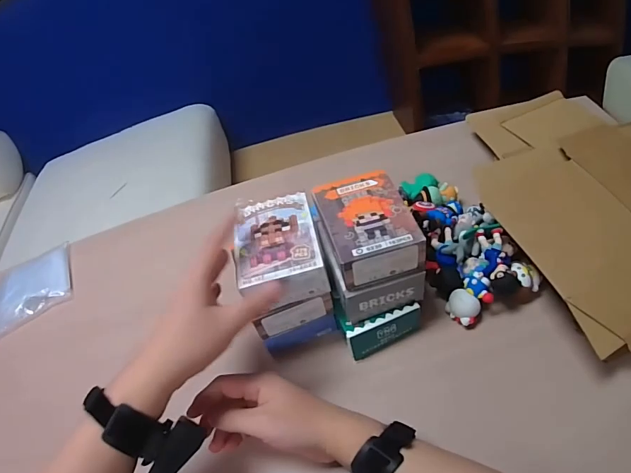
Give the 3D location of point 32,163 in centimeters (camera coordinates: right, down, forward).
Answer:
(-143.0, -40.2, 185.7)

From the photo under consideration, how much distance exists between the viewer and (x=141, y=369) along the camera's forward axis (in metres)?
0.30

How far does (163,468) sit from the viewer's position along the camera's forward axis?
0.980 ft

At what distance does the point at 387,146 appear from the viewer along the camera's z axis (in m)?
0.65

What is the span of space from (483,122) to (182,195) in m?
1.05

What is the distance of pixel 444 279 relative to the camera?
0.47 meters

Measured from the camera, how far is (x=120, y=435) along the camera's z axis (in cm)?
27.7

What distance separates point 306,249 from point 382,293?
8.6 centimetres

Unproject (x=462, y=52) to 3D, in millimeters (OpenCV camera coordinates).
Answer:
(600, -740, 1565)

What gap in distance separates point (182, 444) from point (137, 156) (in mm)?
1542

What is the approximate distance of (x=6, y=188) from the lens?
1747 mm

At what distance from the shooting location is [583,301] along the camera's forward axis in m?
0.36

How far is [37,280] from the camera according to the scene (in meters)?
0.61

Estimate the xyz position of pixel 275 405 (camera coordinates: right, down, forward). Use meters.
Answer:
(-0.032, 0.145, 0.352)

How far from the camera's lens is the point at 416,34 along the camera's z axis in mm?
1539
